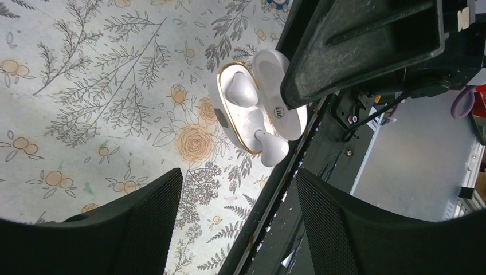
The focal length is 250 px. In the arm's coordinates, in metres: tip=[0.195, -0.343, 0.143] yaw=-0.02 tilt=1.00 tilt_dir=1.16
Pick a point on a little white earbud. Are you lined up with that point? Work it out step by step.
Little white earbud: at (274, 144)
Going straight down, the gripper lands at: (179, 159)
Offset right in the image ≈ 0.009 m
Offset up in the image ≈ 0.015 m
Image right, in the arm's axes = (cos(yaw), sin(yaw)) = (cos(-0.02), sin(-0.02)) = (1.000, -0.020)
Image up, in the arm's axes = (-sin(yaw), cos(yaw)) = (0.020, 1.000)
Move = offset right * image right + offset up * image up = 0.009 * (1.000, -0.020) + 0.015 * (0.020, 1.000) = (0.009, 0.015) m
Goal = tip + move = (0.195, -0.343) + (0.009, 0.015) = (0.204, -0.328) m
Length of the move = sqrt(0.009^2 + 0.015^2) = 0.017 m
Lined up (within 0.02 m)? 0.017 < 0.02, so yes
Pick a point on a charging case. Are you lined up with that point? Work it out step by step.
Charging case: at (269, 117)
Going straight down, the gripper lands at: (179, 159)
Offset right in the image ≈ 0.011 m
Offset up in the image ≈ 0.031 m
Image right, in the arm's axes = (cos(yaw), sin(yaw)) = (cos(-0.02), sin(-0.02)) = (1.000, -0.020)
Image up, in the arm's axes = (-sin(yaw), cos(yaw)) = (0.020, 1.000)
Move = offset right * image right + offset up * image up = 0.011 * (1.000, -0.020) + 0.031 * (0.020, 1.000) = (0.012, 0.031) m
Goal = tip + move = (0.195, -0.343) + (0.012, 0.031) = (0.207, -0.312) m
Length of the move = sqrt(0.012^2 + 0.031^2) = 0.033 m
Lined up (within 0.02 m)? 0.033 >= 0.02, so no
